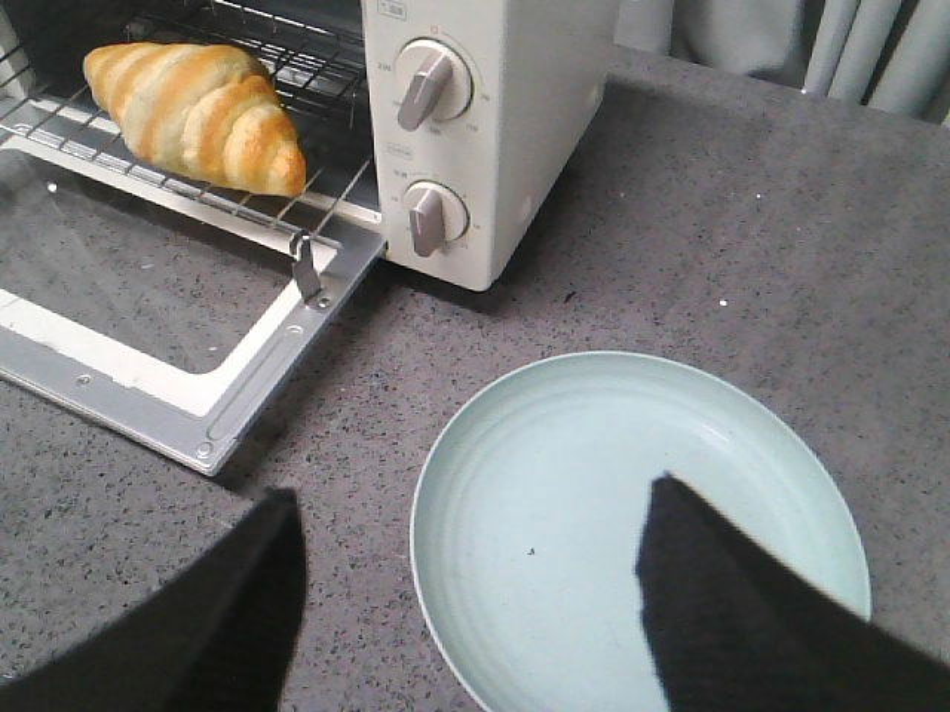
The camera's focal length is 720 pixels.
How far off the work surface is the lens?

About 32.4 cm.

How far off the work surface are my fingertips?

About 21.3 cm.

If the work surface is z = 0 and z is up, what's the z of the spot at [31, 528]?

About 0.0 cm.

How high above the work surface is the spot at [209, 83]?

About 12.0 cm.

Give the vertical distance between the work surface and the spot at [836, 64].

About 2.1 cm.

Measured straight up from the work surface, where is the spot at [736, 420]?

About 1.8 cm.

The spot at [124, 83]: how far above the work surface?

About 11.2 cm.

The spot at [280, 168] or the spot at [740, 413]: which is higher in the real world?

The spot at [280, 168].

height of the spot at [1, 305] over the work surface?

About 3.2 cm.

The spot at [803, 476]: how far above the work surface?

About 2.2 cm.

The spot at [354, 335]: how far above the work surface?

About 0.0 cm.

